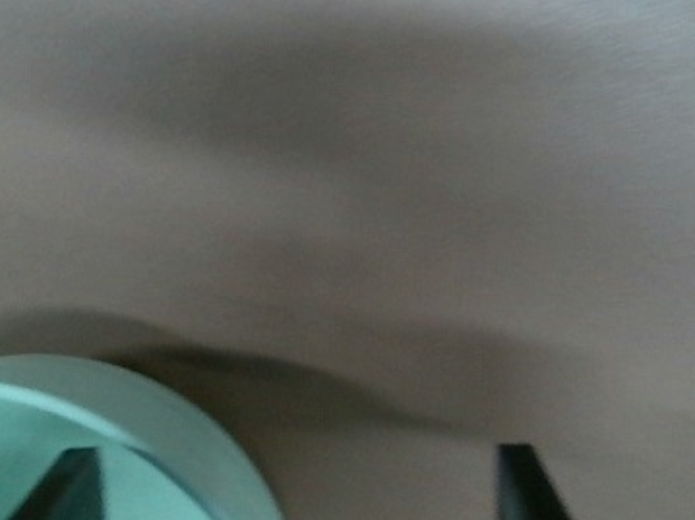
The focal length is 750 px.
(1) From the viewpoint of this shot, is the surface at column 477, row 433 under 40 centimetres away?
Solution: yep
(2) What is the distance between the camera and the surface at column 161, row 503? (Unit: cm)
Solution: The depth is 21.7 centimetres.
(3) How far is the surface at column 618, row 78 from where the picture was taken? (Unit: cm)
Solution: Maybe 16.7 centimetres.
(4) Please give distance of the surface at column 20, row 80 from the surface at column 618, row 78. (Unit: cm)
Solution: approx 14.9 centimetres
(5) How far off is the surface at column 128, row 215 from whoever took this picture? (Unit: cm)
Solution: 19.8 centimetres, roughly.
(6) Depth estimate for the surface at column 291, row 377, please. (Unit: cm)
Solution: Depth: 20.4 centimetres.
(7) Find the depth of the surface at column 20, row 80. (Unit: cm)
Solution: Close to 19.1 centimetres.
